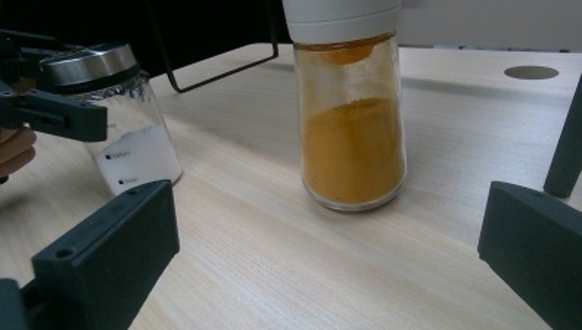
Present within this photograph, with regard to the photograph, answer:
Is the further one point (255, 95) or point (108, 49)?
point (255, 95)

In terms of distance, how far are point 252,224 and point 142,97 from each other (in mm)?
151

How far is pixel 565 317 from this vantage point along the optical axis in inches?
2.64

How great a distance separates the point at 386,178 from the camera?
241 millimetres

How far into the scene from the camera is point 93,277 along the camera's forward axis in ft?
0.20

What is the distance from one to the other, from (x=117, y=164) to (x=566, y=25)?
5.524ft

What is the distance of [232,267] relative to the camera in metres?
0.23

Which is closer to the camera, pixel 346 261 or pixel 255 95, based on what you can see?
pixel 346 261

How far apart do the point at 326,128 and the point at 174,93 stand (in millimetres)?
470

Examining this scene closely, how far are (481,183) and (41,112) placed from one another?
35.1 cm

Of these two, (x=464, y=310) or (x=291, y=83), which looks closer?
(x=464, y=310)

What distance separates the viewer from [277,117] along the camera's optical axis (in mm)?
438

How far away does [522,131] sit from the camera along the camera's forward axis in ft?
1.04

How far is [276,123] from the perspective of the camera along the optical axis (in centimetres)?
42.3

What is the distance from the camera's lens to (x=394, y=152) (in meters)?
0.24

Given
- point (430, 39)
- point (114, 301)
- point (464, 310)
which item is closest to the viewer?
point (114, 301)

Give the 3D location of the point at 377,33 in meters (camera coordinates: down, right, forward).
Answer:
(-0.081, 0.053, 0.194)

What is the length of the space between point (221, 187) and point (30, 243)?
0.567ft

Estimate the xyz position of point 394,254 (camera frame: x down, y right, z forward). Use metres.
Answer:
(0.060, 0.070, 0.214)

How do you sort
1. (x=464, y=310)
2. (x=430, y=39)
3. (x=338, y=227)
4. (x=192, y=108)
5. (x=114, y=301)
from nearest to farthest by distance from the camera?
(x=114, y=301)
(x=464, y=310)
(x=338, y=227)
(x=192, y=108)
(x=430, y=39)

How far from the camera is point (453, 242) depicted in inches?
8.44

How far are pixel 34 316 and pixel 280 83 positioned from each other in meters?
0.54

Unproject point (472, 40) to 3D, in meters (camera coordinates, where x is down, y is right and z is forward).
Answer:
(-0.600, 0.874, 1.518)
